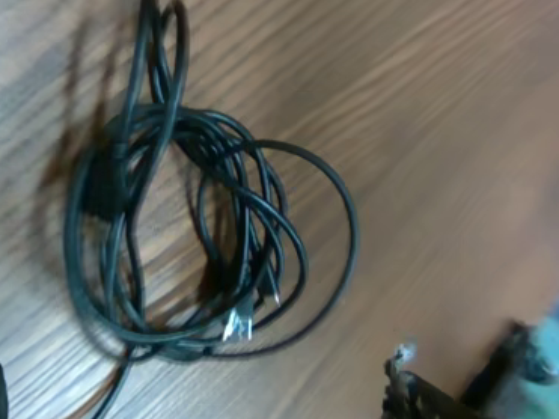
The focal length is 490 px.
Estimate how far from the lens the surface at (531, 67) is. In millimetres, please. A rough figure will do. 502
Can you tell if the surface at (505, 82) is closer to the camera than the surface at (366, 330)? Nope
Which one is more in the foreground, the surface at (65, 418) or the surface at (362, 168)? surface at (65, 418)
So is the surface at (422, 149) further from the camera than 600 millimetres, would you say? Nope
